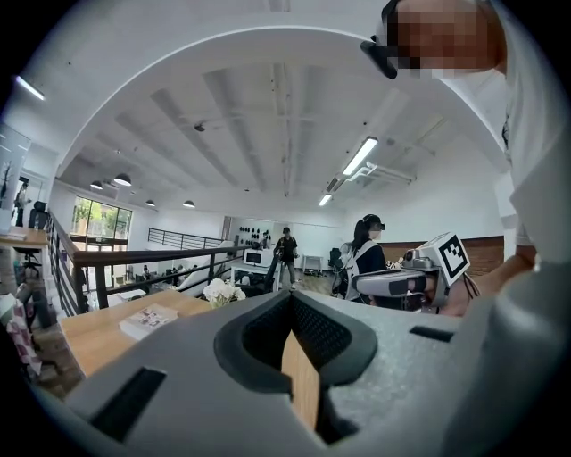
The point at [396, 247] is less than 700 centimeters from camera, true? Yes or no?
Yes.
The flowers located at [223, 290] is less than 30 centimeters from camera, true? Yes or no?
No.
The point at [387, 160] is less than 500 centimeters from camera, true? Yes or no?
Yes.
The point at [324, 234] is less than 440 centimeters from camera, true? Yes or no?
No.
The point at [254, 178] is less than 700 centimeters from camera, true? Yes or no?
Yes.
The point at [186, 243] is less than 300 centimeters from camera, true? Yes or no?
No.
